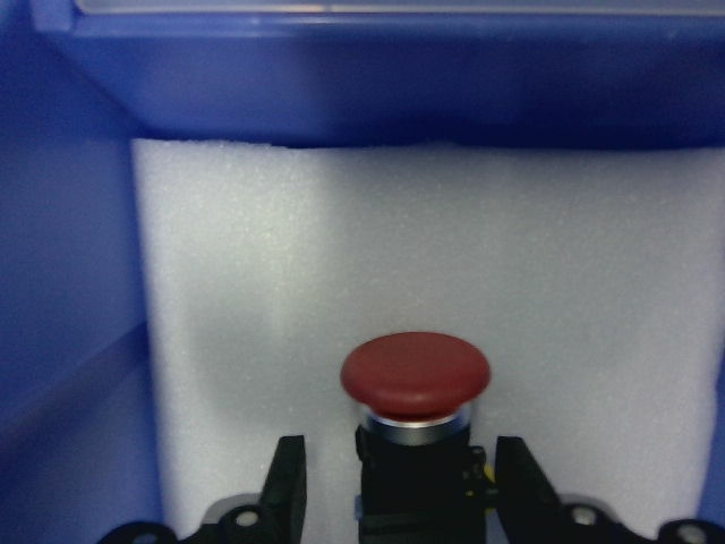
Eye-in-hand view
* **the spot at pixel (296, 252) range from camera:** 0.15m
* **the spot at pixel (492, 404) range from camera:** 0.16m
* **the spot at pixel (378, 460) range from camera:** 0.13m
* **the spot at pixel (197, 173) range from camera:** 0.14m
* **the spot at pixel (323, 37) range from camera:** 0.11m
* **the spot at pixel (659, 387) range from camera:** 0.16m
